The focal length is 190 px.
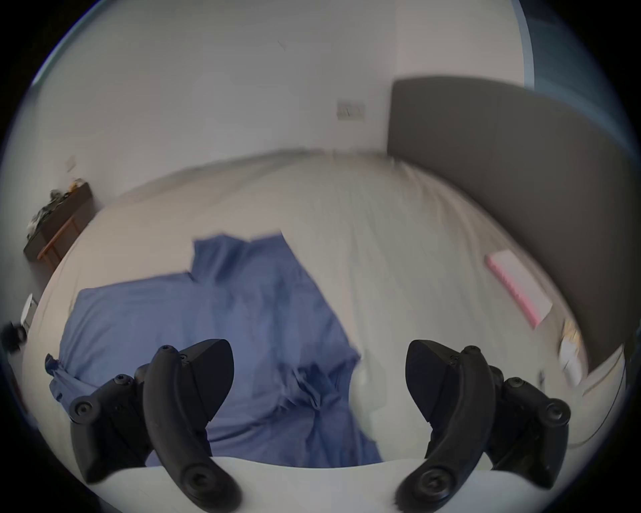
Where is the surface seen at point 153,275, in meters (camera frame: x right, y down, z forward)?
(-0.379, 0.041, 0.319)

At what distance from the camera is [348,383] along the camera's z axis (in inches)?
7.98

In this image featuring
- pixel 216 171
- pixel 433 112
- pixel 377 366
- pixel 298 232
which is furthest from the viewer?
pixel 216 171

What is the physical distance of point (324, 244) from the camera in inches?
15.58

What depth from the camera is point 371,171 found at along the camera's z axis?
78.3 cm

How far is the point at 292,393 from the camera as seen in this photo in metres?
0.191

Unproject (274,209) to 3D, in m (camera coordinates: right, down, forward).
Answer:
(-0.126, -0.129, 0.503)

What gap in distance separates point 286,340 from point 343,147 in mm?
1148

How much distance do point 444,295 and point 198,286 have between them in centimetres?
45.7

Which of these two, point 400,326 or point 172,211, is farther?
point 172,211

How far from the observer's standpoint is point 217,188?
25.44 inches

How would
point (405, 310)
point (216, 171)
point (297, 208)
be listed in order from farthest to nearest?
point (216, 171)
point (297, 208)
point (405, 310)

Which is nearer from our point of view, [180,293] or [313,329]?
[313,329]

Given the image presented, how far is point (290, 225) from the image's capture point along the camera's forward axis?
445mm

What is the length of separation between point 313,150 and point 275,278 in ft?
3.230

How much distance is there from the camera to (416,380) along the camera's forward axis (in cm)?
7.6

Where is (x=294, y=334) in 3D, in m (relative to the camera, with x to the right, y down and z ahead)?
(-0.037, 0.110, 0.253)

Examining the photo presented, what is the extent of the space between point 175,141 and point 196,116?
19.8 cm

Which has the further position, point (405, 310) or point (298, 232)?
point (298, 232)

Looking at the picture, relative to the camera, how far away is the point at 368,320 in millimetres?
271

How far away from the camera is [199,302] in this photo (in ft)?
0.914

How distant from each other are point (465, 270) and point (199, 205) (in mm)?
789

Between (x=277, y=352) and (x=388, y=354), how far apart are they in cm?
15.3
